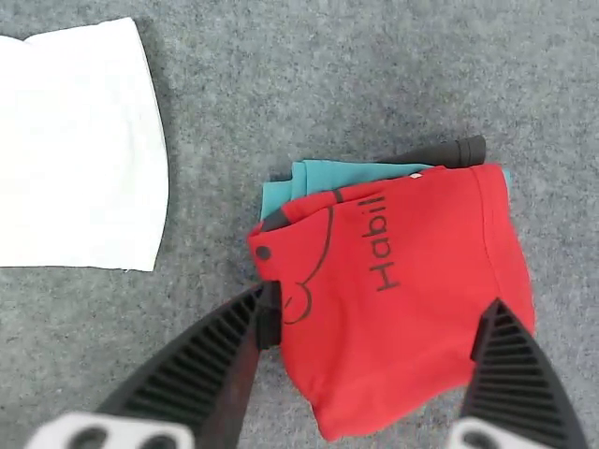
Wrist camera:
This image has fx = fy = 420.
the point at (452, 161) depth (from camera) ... 0.301 meters
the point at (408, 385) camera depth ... 0.262 meters
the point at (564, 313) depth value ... 0.376 meters
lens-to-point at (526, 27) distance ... 0.359 meters
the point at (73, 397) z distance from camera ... 0.270 meters
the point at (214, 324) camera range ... 0.109 meters
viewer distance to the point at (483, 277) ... 0.286 meters
